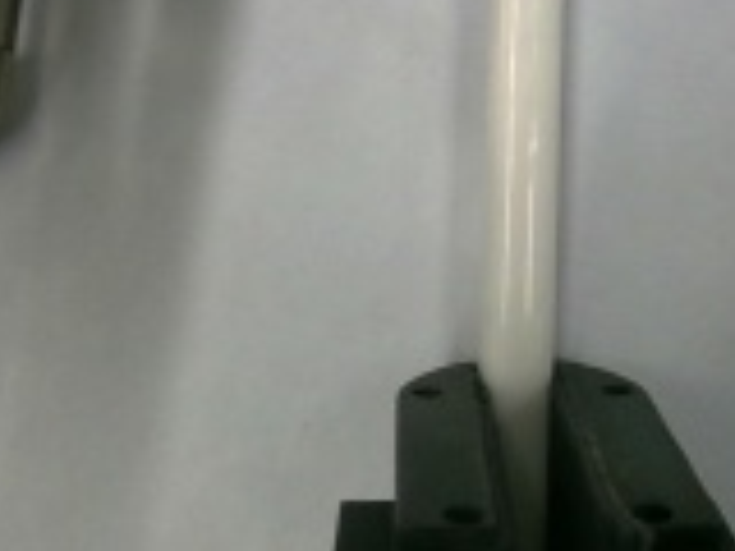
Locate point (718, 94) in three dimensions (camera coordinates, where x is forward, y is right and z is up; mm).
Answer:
(99, 35, 18)

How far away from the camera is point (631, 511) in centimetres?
7.0

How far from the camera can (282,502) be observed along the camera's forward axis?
4.42 inches

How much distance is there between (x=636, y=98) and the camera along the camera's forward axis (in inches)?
3.93

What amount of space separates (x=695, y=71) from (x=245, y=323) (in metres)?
0.053

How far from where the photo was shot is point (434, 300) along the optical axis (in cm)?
10.4

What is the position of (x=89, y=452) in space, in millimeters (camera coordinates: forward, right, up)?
(115, -32, -20)

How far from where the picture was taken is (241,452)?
0.368ft

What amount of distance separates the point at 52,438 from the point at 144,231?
0.027 m

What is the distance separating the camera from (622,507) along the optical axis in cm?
7.1

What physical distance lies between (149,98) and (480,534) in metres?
0.061

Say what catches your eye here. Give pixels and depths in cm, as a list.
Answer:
- stick (521,121): 10.1 cm

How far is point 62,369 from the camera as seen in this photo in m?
0.114

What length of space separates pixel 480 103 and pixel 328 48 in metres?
0.016

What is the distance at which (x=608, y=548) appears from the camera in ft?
0.232
